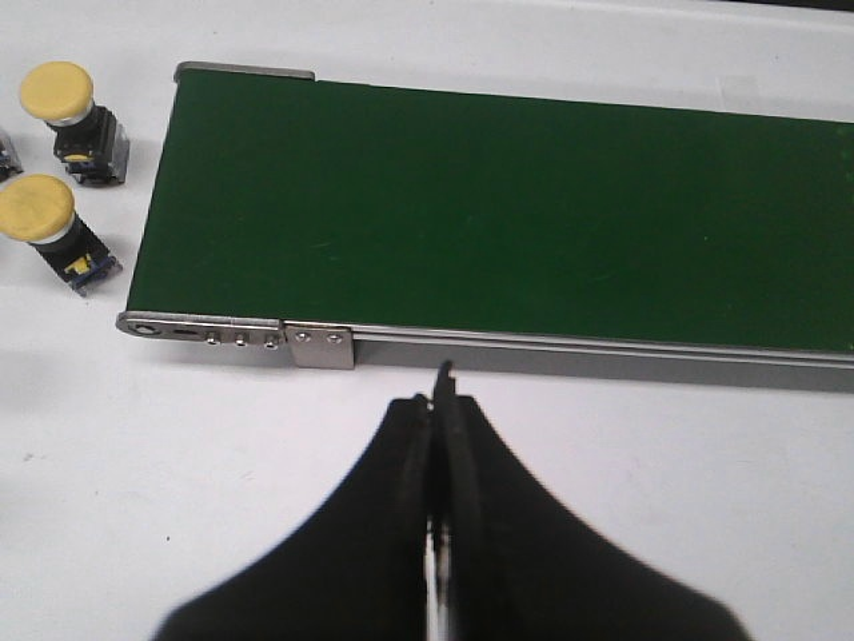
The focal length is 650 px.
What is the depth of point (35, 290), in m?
0.394
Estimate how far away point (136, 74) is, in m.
0.459
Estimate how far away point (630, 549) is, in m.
0.362
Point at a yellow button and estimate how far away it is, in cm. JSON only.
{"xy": [36, 206], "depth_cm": 33.2}
